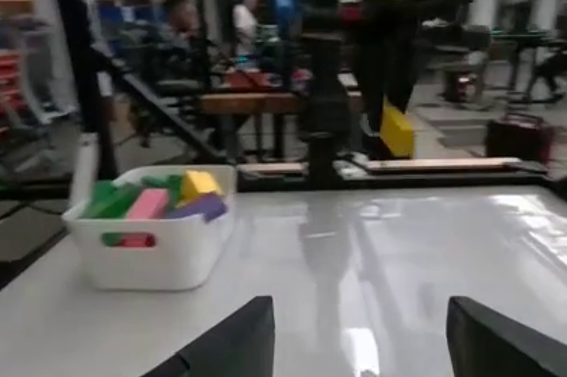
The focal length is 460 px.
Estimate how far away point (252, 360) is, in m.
0.082
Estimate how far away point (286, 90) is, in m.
2.161
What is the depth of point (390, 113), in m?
0.411
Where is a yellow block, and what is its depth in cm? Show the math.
Pixel: (398, 137)
Edges: (396, 109), (396, 155)
Size in the image = 155 - 109 = 46 px
True size: about 4.1 cm
Distance = focal length * true size / size in the image = 460 * 4.1 / 46 = 41.0 cm
